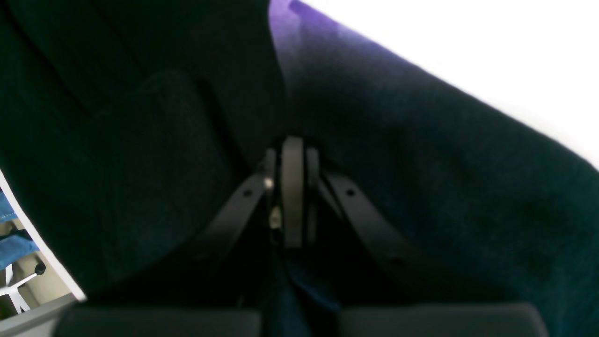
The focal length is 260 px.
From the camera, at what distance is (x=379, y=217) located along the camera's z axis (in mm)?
71

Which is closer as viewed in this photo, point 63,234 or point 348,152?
point 348,152

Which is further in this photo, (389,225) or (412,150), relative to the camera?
(412,150)

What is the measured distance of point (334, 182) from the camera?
87mm

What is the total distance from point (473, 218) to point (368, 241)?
0.072 m

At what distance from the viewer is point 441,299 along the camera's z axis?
0.046 m

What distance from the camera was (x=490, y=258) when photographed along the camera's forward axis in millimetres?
108

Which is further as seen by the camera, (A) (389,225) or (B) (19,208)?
(B) (19,208)

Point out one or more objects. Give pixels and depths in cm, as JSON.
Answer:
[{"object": "dark fabric", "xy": [421, 187], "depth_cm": 11.2}, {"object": "purple strip", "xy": [299, 37], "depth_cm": 11.3}]

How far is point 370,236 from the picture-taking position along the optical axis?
64 mm

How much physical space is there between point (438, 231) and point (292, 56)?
101 mm

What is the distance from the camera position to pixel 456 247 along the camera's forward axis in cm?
11.1

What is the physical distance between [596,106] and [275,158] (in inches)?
4.34

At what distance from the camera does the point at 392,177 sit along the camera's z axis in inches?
4.52

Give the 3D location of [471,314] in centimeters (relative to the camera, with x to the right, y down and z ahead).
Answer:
(2.4, 2.0, 3.6)

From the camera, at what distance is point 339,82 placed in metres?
0.113

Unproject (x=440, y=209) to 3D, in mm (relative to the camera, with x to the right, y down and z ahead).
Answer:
(61, 18, 111)
